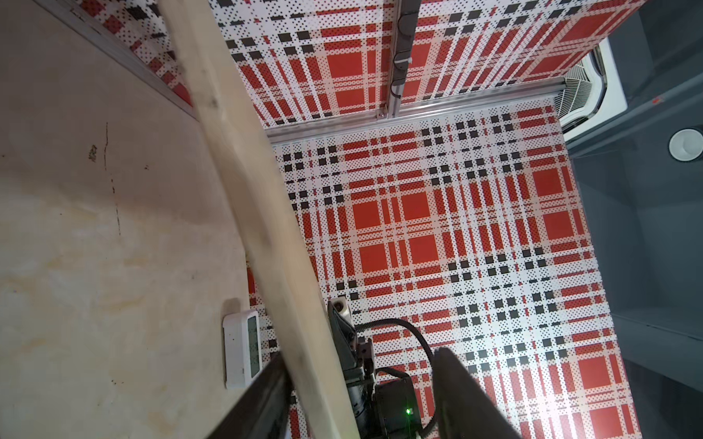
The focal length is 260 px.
Prompt: Answer this for the image: pixel (125,320) closer to the camera than pixel (572,282)?
Response: yes

Prompt: Is pixel (488,199) or is pixel (597,107) the farther one from the camera?
Response: pixel (597,107)

Prompt: Let me know the depth of pixel (508,242). In cm, please.
Response: approximately 69.7 cm

Prompt: Pixel (587,261) is how far from the camera, in cm?
Response: approximately 67.6 cm

Prompt: From this vantage point, how far off is pixel (395,176), in cm?
Response: approximately 74.3 cm

